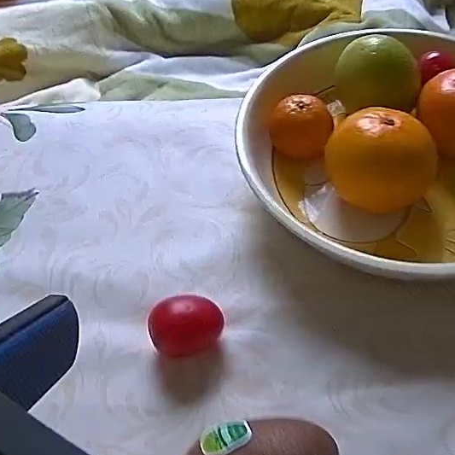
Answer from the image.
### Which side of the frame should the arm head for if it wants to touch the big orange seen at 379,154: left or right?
right

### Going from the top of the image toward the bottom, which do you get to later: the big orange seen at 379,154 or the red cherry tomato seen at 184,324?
the red cherry tomato

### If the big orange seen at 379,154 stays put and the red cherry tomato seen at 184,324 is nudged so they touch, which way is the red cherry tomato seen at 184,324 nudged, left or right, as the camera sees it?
right

